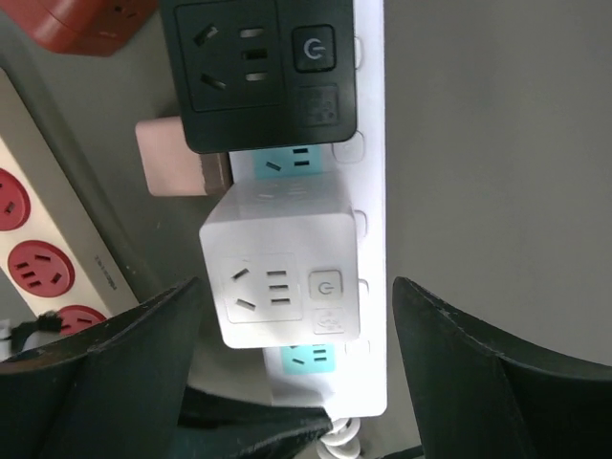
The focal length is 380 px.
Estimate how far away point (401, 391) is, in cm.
29.1
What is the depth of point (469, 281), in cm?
25.1
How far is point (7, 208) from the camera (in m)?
0.198
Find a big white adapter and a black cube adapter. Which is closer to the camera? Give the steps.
Big white adapter: pixel (279, 236), depth ~ 14.1 cm
Black cube adapter: pixel (264, 67), depth ~ 11.6 cm
Depths: 11.6 < 14.1
Closer to the camera: black cube adapter
